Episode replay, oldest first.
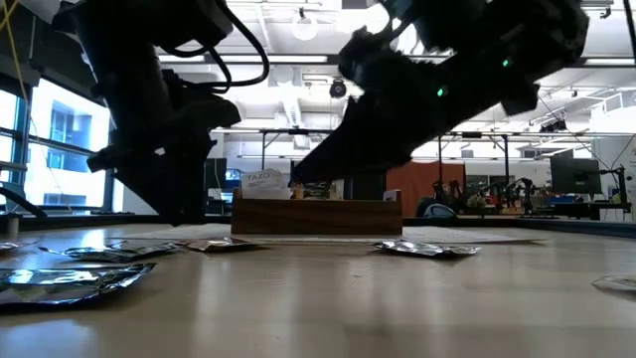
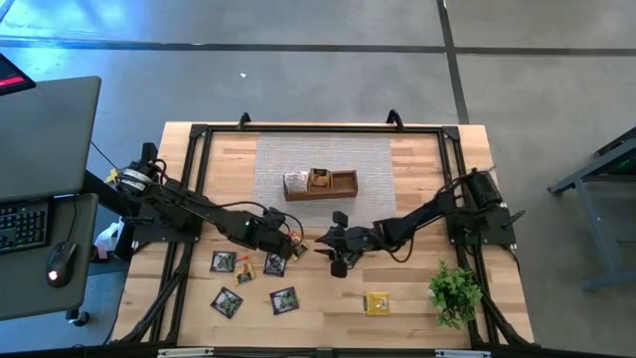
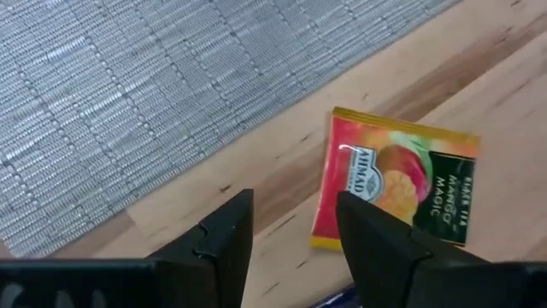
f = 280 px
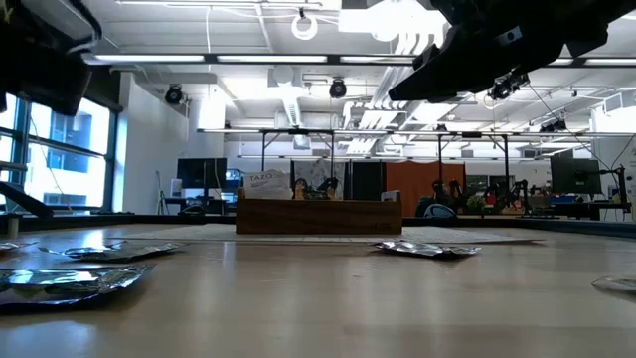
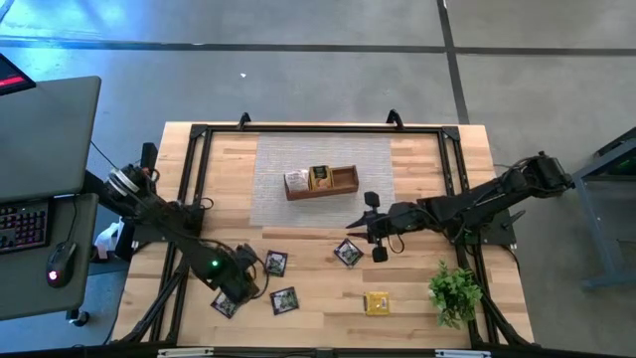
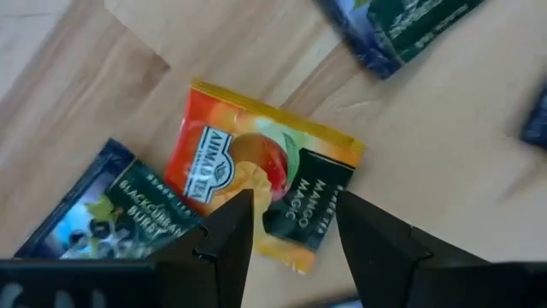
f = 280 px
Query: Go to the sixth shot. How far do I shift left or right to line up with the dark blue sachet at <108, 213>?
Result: 3.2 inches left
